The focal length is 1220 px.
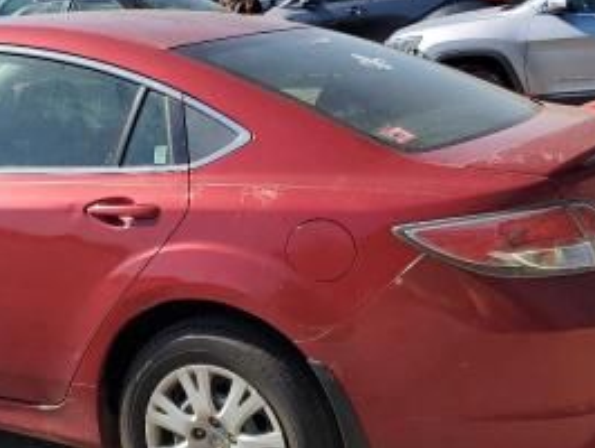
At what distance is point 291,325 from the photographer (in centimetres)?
334

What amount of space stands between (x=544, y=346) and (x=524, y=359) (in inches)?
2.4

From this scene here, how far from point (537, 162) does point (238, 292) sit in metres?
0.89

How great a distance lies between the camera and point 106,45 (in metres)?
3.91

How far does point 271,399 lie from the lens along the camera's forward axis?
341cm

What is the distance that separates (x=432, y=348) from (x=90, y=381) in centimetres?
112

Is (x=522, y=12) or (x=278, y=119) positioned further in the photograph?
(x=522, y=12)

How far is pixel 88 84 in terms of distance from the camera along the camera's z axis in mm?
3893

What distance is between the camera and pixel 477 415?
3259 millimetres

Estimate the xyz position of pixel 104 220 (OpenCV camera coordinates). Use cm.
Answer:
(-58, -1, 364)

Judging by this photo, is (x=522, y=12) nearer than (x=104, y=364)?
No

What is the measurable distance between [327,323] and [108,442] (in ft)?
3.12

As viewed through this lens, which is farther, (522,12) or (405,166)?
(522,12)

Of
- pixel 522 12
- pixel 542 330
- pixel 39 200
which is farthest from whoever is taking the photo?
pixel 522 12

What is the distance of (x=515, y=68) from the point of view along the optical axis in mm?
10800

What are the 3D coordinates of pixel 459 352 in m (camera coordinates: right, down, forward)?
(0.42, 0.34, 3.22)

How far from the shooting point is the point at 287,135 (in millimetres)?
3512

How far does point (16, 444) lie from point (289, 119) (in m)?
1.82

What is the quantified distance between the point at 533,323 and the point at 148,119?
1.32 m

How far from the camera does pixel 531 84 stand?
35.3ft

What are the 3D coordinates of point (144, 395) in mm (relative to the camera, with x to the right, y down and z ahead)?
(-463, 518, 3646)

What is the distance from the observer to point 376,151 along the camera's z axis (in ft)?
11.3

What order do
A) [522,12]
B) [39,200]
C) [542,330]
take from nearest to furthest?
[542,330] → [39,200] → [522,12]
